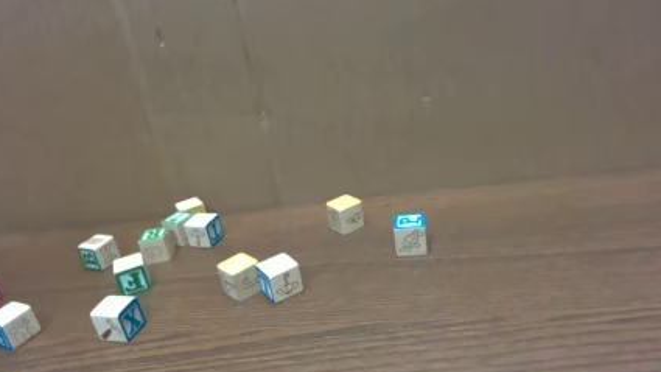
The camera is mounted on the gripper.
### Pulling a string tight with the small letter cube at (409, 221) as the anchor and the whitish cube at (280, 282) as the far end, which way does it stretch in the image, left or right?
Left.

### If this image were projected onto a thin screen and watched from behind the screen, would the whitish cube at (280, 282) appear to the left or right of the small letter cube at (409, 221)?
Right.

